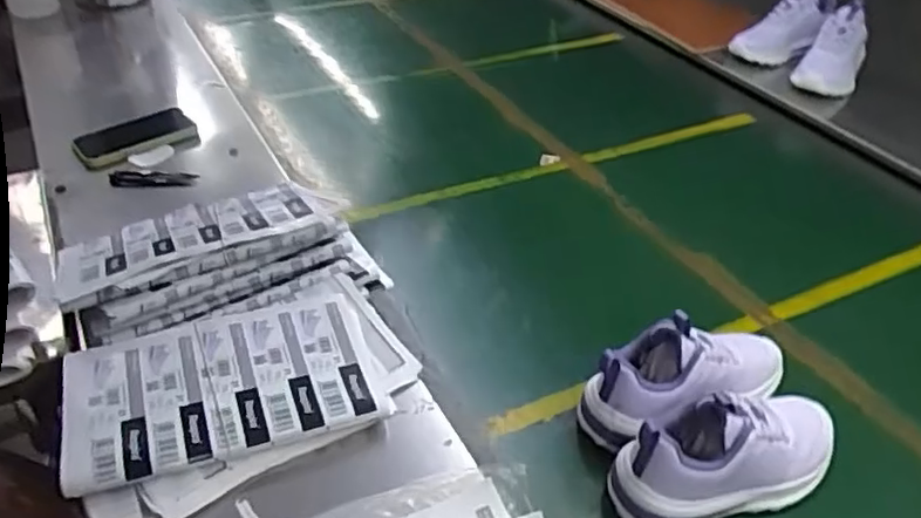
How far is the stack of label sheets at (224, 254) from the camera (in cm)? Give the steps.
Opposite edges: (57, 294), (351, 233)
Real span parallel to the image plane ≈ 29.5 cm
Span in the image = sqrt((351 - 57)^2 + (294 - 233)^2) = 300 px
Focal length ≈ 720 px
Distance from the camera = focal length * real span / span in the image = 720 * 29.5 / 300 = 70.8 cm
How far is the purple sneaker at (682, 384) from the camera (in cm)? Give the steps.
Opposite edges: (577, 422), (779, 347)
Real span parallel to the image plane ≈ 19.0 cm
Span in the image = sqrt((779 - 577)^2 + (422 - 347)^2) = 215 px
Distance from the camera = focal length * real span / span in the image = 720 * 19.0 / 215 = 63.6 cm
